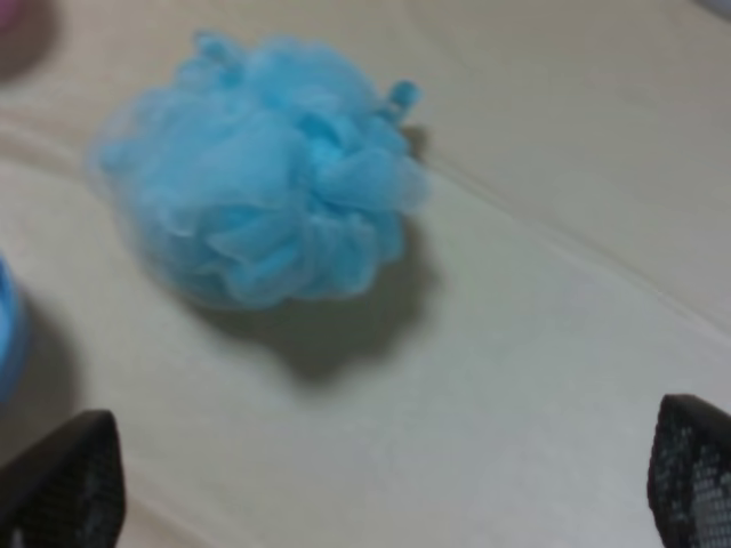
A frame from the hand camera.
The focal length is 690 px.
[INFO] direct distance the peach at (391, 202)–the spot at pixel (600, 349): not in frame
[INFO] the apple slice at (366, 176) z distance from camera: not in frame
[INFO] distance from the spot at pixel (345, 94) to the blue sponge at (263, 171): 5.9 cm
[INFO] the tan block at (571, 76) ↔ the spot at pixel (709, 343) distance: not found
